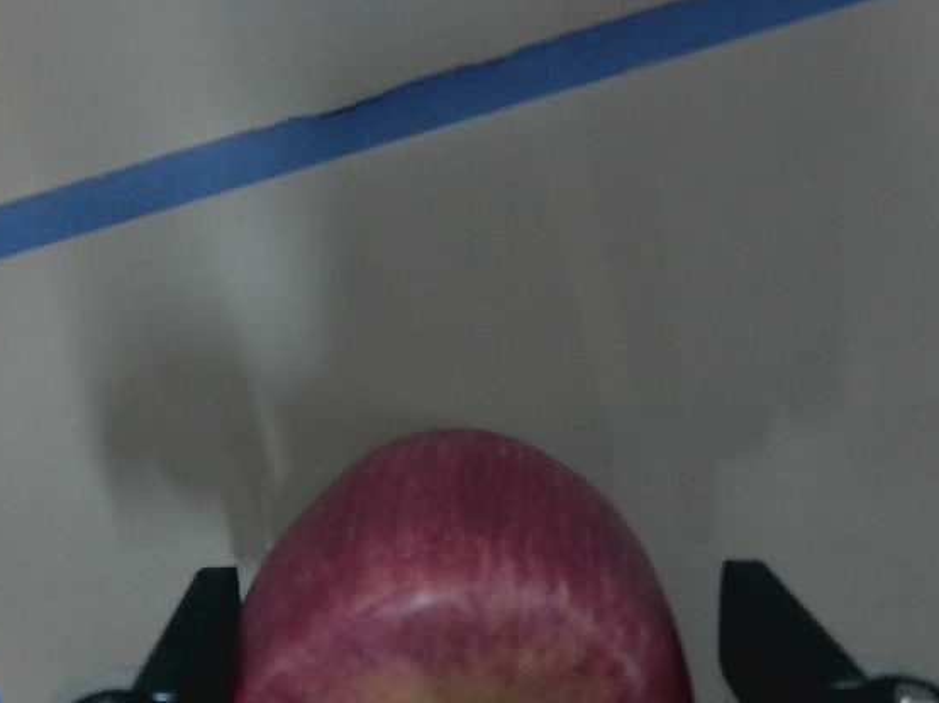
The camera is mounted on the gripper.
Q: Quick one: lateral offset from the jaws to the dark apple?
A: Left: 0.005 metres
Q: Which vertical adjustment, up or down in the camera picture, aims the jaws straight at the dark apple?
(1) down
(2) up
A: 2
